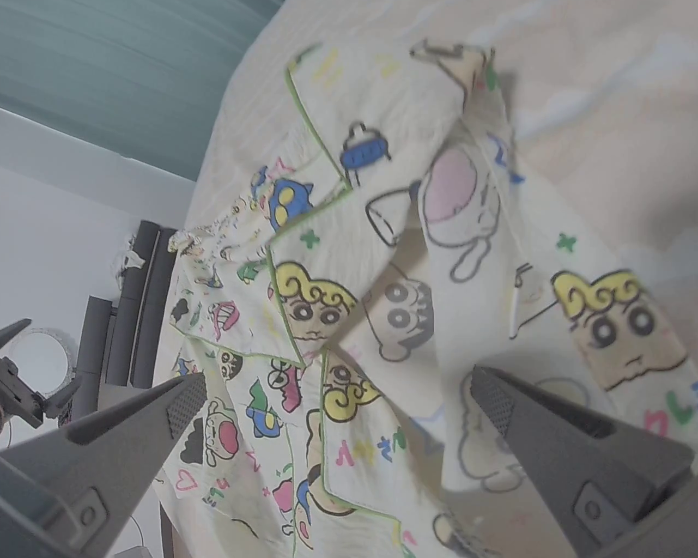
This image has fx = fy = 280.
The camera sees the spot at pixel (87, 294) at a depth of 160.7 cm.
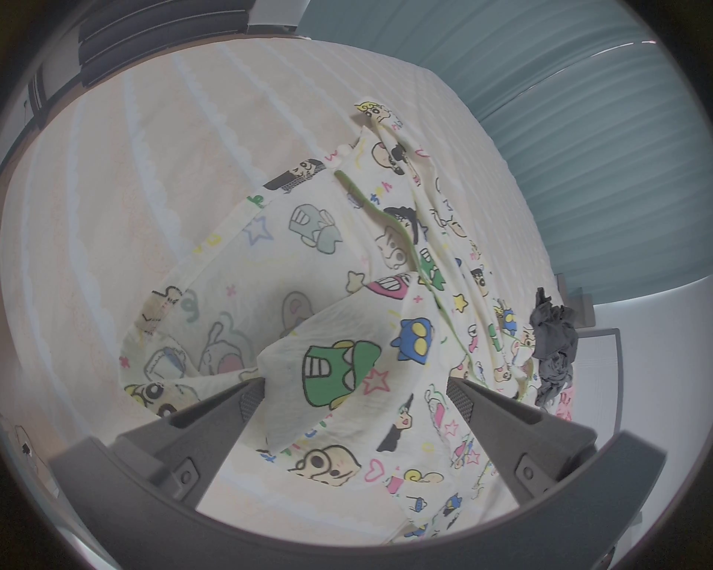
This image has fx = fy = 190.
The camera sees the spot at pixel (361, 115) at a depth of 21.8 cm.
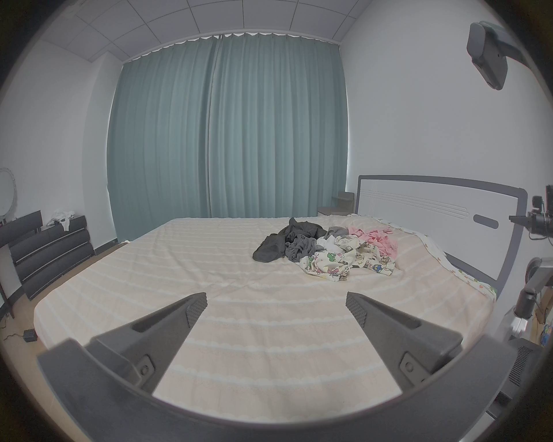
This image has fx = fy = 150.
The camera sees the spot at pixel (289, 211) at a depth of 176.5 cm.
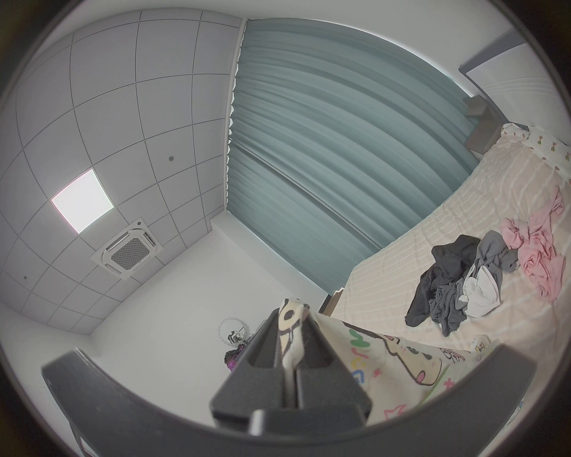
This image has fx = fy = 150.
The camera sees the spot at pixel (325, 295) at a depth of 285.1 cm.
